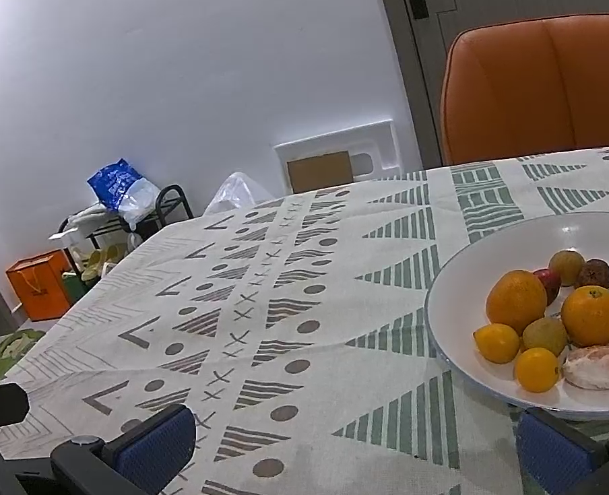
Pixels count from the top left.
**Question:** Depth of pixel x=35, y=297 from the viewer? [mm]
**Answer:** about 2469 mm

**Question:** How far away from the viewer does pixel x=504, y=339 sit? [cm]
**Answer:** about 27.1 cm

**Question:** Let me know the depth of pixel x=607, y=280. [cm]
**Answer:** about 29.2 cm

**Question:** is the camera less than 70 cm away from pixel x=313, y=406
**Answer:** yes

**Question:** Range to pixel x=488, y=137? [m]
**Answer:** about 0.758 m

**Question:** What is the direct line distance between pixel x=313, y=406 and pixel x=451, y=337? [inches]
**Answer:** about 3.9 in

